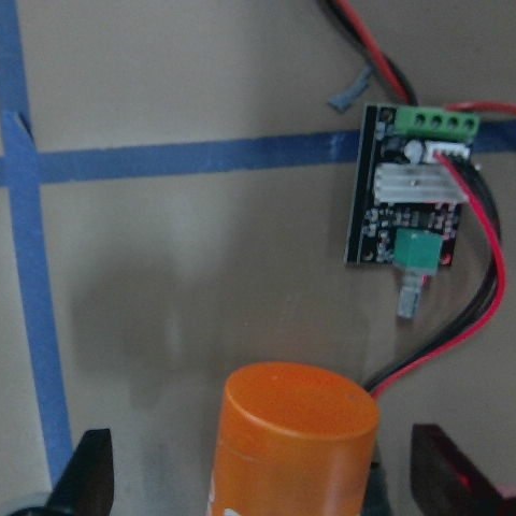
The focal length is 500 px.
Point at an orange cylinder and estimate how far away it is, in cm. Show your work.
Pixel: (298, 427)
Endpoints: (218, 434), (371, 456)
Apparent size = sqrt((371 - 218)^2 + (456 - 434)^2) = 155 px
True size ≈ 4.4 cm
Depth = focal length * true size / apparent size = 500 * 4.4 / 155 = 14.2 cm
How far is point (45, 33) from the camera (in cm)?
15.0
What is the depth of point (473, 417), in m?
0.18
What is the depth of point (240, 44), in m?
0.15
